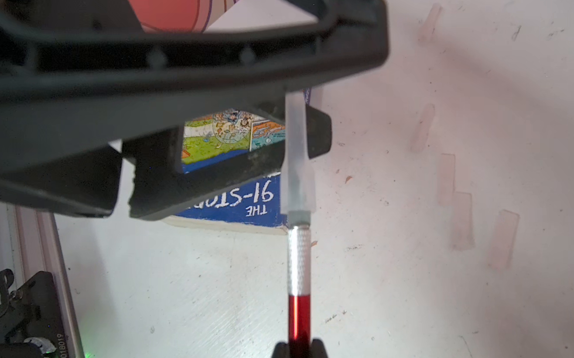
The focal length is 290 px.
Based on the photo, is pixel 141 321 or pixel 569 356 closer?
pixel 569 356

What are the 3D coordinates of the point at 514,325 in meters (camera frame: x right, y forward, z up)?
(0.151, 0.182, -0.091)

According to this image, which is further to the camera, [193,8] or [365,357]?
[193,8]

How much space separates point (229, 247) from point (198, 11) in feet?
1.212

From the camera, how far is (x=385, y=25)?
0.257ft

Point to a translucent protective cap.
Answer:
[296,155]

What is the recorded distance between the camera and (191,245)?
29.3cm

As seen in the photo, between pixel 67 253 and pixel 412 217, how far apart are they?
37.4cm

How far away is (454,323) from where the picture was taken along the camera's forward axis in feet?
0.637

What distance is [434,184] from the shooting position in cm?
23.6

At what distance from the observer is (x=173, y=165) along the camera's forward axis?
0.117m

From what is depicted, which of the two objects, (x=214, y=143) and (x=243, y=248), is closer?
(x=243, y=248)

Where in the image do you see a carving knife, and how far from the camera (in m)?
(299, 313), 0.085 m

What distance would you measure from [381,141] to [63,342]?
1.174 feet

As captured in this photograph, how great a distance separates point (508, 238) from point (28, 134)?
0.260 m

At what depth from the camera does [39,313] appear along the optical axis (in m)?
0.311

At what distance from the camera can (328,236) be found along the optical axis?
25.0 centimetres

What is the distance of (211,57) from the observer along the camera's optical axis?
6.2cm

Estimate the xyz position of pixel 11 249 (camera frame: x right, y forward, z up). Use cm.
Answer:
(-33.8, 37.6, -8.2)
